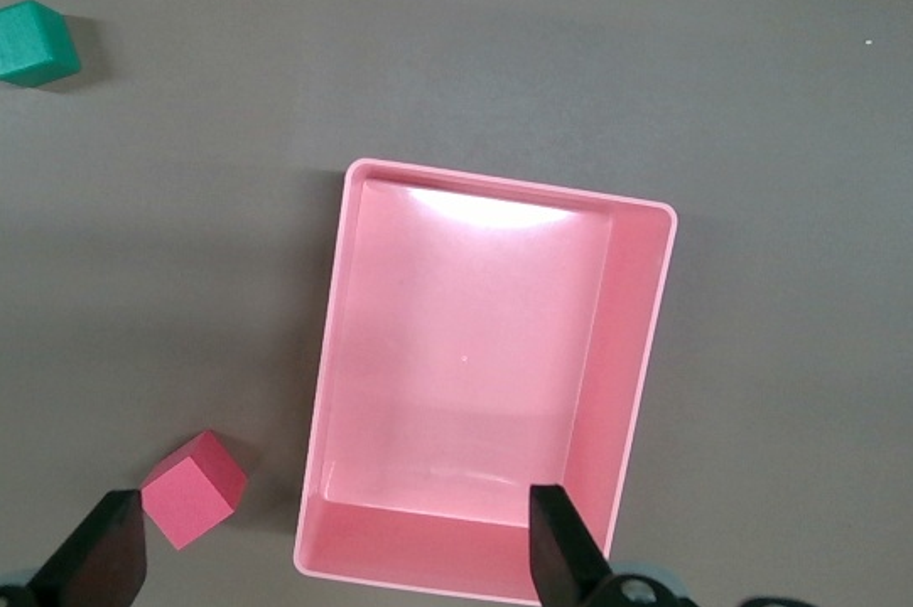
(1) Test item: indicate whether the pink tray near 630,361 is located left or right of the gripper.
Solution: Right
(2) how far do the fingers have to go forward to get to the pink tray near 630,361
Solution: Around 0.331 m
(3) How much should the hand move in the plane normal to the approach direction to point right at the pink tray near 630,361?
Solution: 0.206 m right and 0.057 m down
